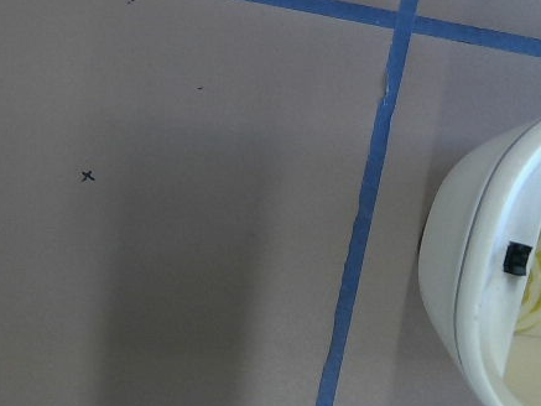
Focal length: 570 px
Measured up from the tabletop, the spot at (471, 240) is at 130 mm.
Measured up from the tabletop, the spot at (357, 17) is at 0 mm.
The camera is 340 mm above the tabletop.
